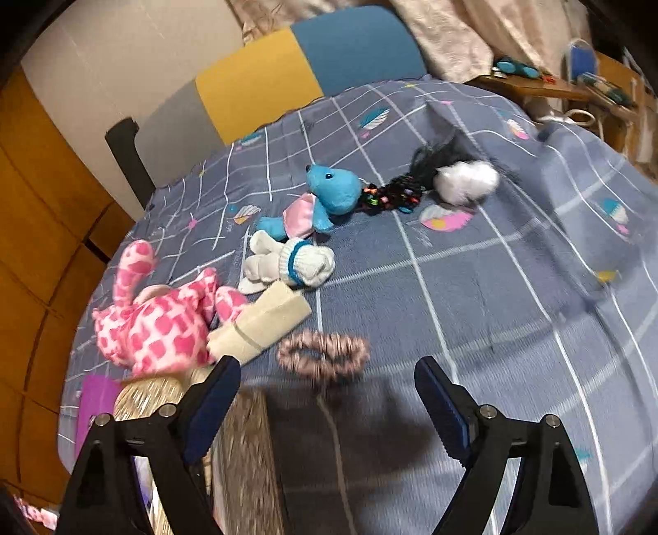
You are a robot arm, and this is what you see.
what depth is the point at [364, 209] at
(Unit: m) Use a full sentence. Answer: The picture puts the point at [364, 209] at a depth of 0.309 metres.
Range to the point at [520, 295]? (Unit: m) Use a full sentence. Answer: Along the camera's viewing axis, the point at [520, 295] is 0.178 metres out.
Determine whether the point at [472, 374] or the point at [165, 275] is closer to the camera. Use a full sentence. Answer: For the point at [472, 374] versus the point at [165, 275], closer to the camera is the point at [472, 374].
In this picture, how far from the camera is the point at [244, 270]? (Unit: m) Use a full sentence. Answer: The point at [244, 270] has a depth from the camera of 0.310 metres.
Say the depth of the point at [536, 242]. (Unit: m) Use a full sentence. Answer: The picture puts the point at [536, 242] at a depth of 0.191 metres.
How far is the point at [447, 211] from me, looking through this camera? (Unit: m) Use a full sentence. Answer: The point at [447, 211] is at a depth of 0.262 metres.
